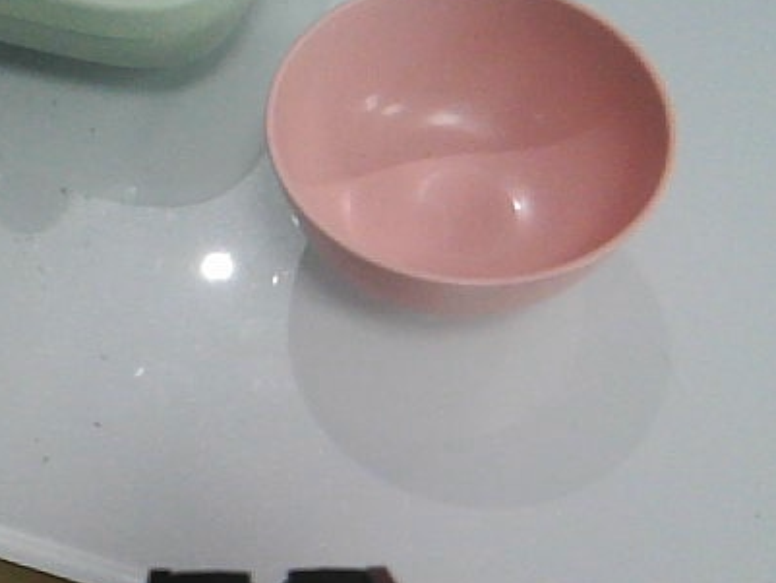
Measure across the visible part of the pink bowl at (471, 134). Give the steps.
Real span ~ 13.3 cm
Edges: (267, 110), (667, 153)
Apparent span = sqrt((667 - 267)**2 + (153 - 110)**2) = 402 px
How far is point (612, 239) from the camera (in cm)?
29.5
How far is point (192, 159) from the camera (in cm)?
39.3
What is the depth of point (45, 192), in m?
0.387
